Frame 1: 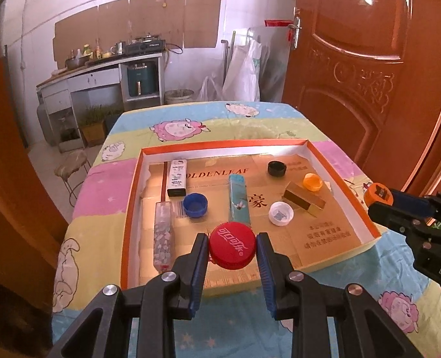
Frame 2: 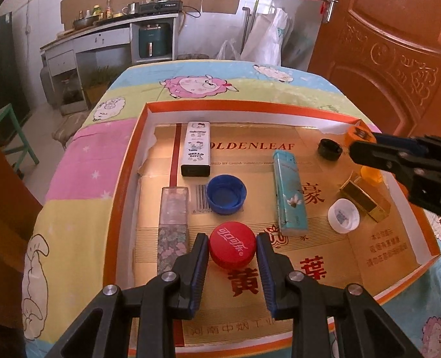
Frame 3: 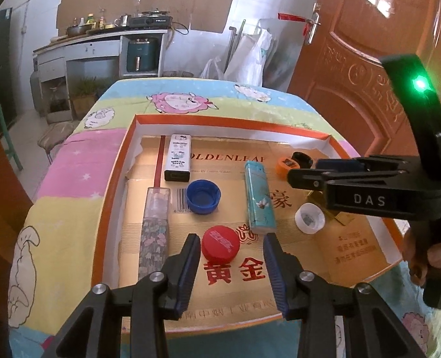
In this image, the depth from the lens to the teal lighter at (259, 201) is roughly 0.18 m.
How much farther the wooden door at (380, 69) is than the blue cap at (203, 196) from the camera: 0.25 m.
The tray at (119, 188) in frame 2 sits 0.13 m from the camera.
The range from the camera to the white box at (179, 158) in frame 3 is 0.20 m.
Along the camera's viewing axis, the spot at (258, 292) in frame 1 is 0.17 m out.
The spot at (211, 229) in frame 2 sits 0.14 m from the camera.
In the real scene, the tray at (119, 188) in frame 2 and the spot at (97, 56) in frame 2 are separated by 1.95 m, point to point.
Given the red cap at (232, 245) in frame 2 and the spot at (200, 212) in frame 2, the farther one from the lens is the spot at (200, 212) in frame 2.
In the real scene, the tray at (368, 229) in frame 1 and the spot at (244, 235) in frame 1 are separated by 0.21 m, point to point.
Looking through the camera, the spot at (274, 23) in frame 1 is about 1.20 m away.
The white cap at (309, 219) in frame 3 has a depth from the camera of 0.18 m.
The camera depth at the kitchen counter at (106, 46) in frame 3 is 1.04 m.
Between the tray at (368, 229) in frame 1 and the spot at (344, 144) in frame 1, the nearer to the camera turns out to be the tray at (368, 229) in frame 1.
